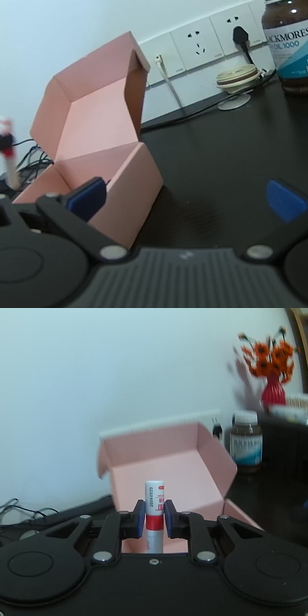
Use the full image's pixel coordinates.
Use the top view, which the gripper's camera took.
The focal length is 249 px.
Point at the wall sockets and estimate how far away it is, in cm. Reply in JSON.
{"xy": [200, 45], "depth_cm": 49.3}
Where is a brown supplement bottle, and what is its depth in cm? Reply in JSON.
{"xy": [301, 40], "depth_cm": 29.5}
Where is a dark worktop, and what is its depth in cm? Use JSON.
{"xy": [267, 134], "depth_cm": 29.3}
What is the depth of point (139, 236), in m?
0.215
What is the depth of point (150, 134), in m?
0.456
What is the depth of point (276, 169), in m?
0.226
